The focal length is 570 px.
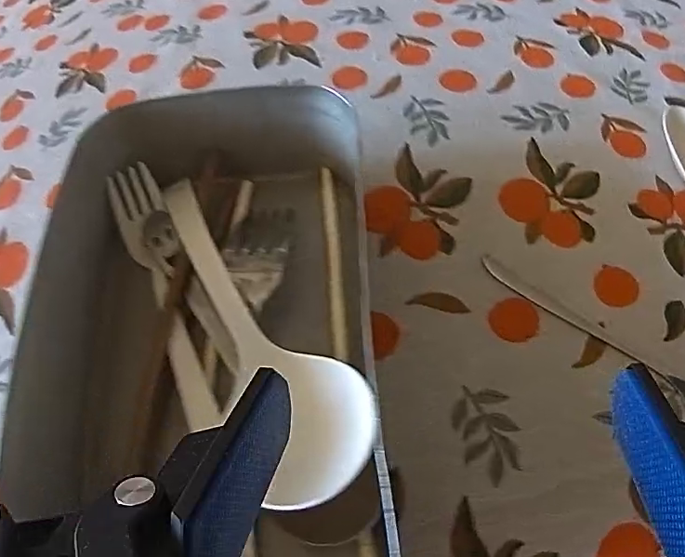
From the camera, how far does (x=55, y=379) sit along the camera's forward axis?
0.622ft

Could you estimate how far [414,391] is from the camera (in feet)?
0.689

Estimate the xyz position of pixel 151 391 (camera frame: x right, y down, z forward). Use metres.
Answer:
(-0.076, 0.045, 0.213)

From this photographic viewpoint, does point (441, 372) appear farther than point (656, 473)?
Yes

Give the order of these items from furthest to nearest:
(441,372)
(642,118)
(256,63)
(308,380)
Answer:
1. (256,63)
2. (642,118)
3. (441,372)
4. (308,380)

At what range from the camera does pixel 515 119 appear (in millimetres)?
283

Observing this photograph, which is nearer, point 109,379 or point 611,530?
point 611,530

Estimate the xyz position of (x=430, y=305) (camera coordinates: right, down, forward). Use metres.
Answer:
(0.035, 0.011, 0.229)

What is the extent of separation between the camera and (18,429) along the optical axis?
6.37 inches

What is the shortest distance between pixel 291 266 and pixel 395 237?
47mm

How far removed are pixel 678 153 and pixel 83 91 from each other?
14.11 inches

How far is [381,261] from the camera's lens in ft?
0.796

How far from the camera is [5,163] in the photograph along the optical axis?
302 mm

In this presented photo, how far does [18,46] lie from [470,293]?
0.396 meters

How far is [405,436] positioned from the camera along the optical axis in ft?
0.660

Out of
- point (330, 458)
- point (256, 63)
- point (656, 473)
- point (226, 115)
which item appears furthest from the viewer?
point (256, 63)

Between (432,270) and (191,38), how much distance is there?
23.7 cm

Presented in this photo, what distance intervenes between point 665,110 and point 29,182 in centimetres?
37.0

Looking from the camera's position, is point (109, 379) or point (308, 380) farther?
point (109, 379)

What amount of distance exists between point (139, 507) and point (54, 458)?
0.128m

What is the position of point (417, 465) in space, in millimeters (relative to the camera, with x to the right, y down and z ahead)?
(25, 67, 195)

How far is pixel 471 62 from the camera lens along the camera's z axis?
0.313 metres

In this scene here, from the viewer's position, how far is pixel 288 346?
0.223 metres
